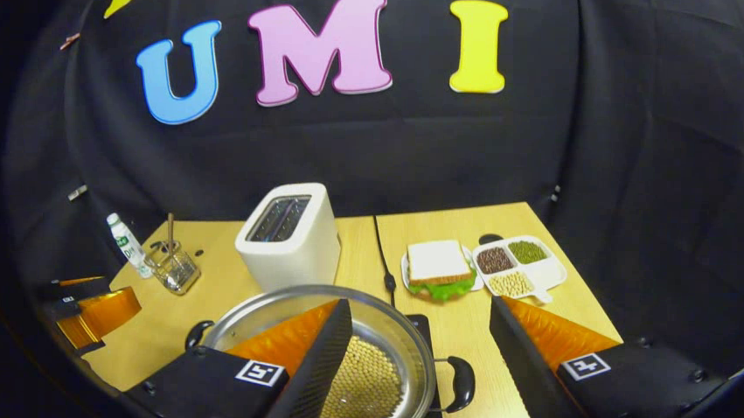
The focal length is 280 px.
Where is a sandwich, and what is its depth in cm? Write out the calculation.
Position in the image: (440, 271)
Opposite edges: (408, 269), (475, 269)
Span in pixels = 475 - 408 = 67 px
Real span ~ 11.2 cm
Distance = focal length * real span / span in pixels = 280 * 11.2 / 67 = 46.8 cm
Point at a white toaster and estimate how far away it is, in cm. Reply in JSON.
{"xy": [288, 247], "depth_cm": 37.0}
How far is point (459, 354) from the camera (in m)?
0.325
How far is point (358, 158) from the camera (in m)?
0.773
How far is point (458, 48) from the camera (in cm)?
67.3
